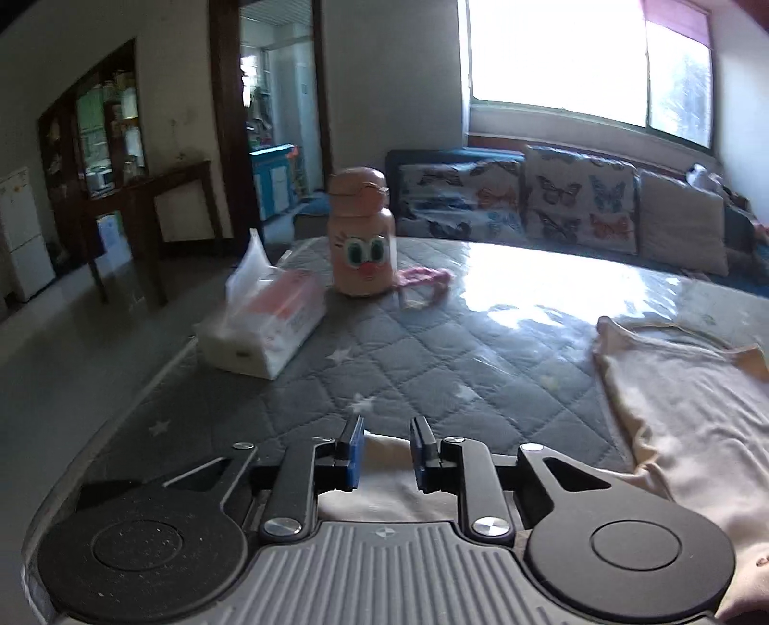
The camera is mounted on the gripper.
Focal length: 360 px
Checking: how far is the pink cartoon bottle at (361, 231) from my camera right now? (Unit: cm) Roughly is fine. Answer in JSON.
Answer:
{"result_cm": 39}
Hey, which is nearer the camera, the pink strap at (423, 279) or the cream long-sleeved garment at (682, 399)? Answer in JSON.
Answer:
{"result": "cream long-sleeved garment"}
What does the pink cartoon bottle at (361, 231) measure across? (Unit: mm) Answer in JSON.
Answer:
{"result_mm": 79}
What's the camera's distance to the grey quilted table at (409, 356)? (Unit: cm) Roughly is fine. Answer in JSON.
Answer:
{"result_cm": 34}
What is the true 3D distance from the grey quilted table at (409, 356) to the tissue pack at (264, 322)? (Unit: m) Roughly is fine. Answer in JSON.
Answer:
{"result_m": 0.14}
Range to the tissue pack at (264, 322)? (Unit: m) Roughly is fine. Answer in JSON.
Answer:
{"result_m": 0.30}
